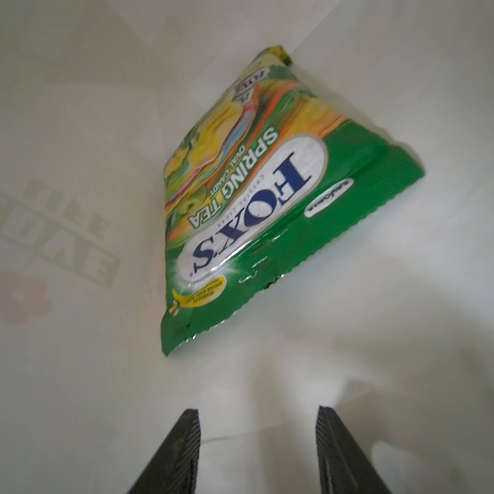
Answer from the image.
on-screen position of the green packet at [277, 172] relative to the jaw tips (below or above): above
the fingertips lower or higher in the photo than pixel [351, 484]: higher
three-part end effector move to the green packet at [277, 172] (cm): 1.2 to the right, 6.5 up, 7.3 forward
